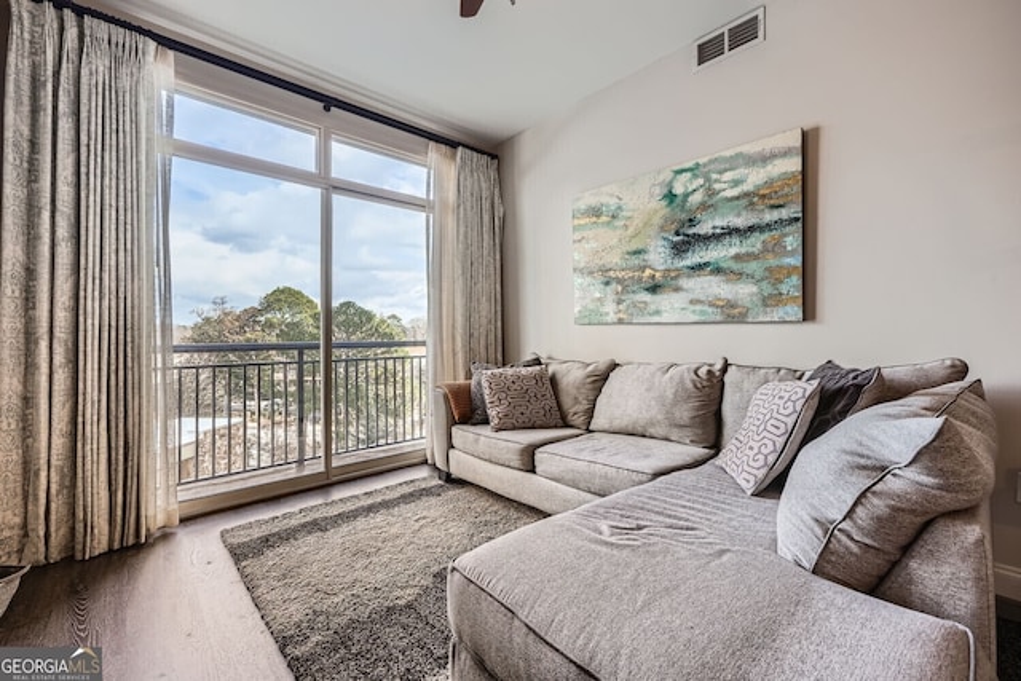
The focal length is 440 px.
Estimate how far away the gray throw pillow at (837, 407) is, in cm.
164.2
